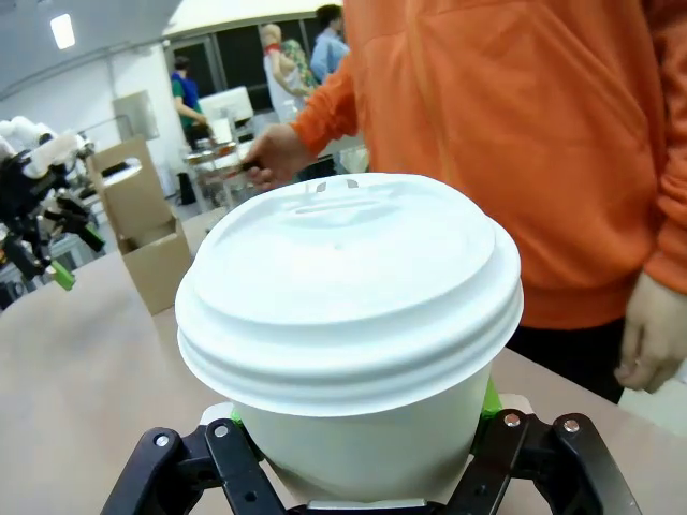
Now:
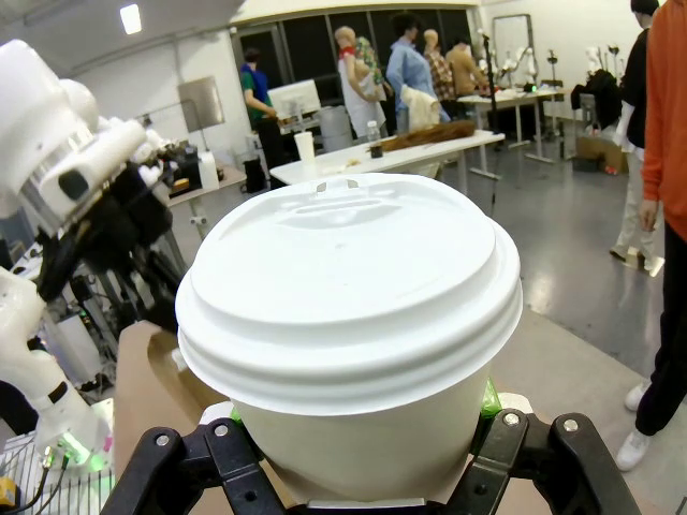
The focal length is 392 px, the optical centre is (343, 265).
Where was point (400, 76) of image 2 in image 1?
[325, 66]
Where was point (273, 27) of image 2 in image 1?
[206, 39]
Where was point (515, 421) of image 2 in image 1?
on the gripper
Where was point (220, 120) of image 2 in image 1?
[155, 135]
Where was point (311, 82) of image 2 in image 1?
[243, 89]
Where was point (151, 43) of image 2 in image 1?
[86, 58]
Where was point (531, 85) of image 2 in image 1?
hidden
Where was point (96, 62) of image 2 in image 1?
[32, 80]
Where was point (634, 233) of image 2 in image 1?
hidden
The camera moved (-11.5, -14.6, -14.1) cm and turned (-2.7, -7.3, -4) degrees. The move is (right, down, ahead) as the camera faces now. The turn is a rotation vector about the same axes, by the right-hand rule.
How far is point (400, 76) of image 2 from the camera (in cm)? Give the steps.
Match in image 1: (325, 66)
Lens distortion: too large to triangulate
Depth by eye ≈ 262.7 cm
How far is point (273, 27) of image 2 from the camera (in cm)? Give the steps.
Match in image 1: (206, 39)
Lens distortion: too large to triangulate
Depth by eye ≈ 504.5 cm
